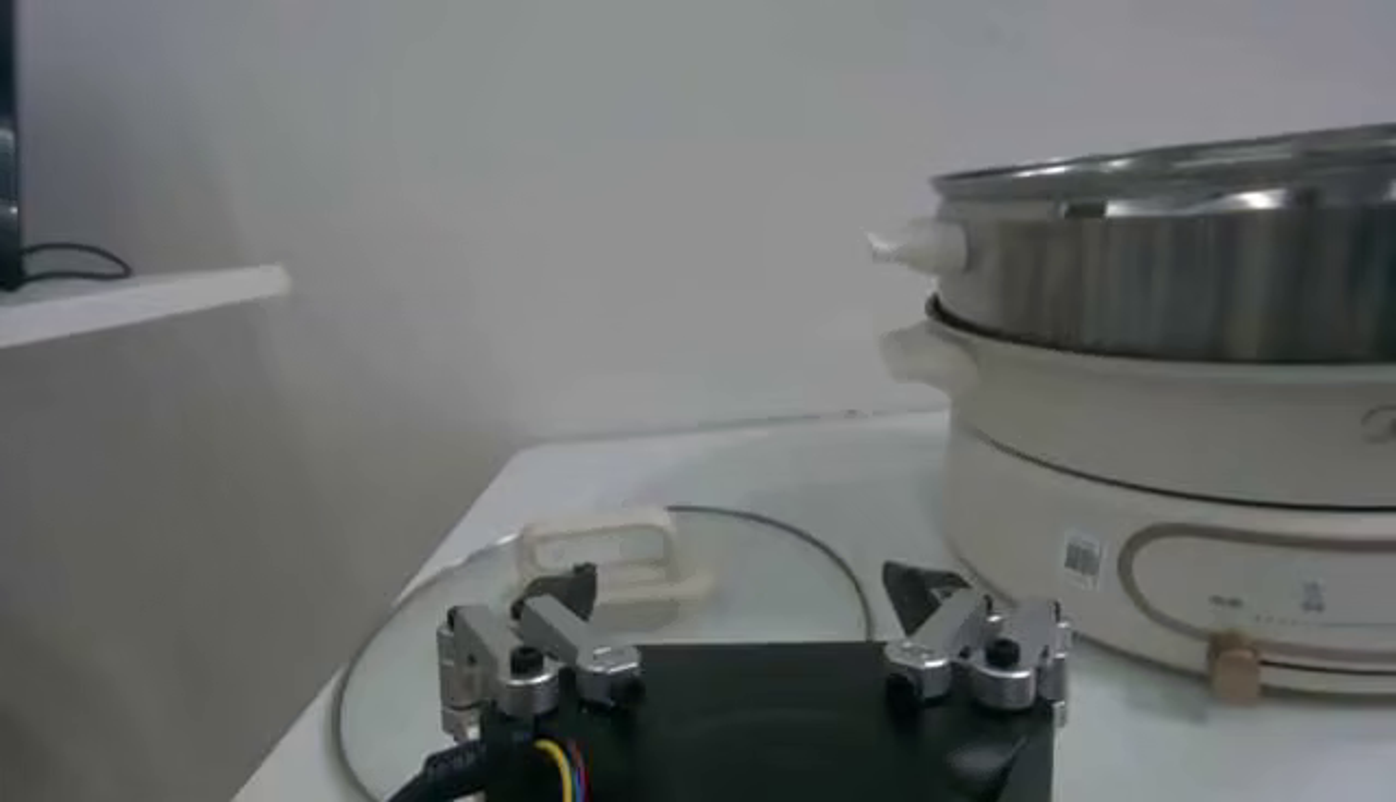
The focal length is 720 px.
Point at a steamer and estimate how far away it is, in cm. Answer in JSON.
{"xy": [1189, 417], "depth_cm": 28.0}
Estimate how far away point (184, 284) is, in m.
0.414
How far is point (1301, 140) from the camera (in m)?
0.440
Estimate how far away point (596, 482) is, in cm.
61.4
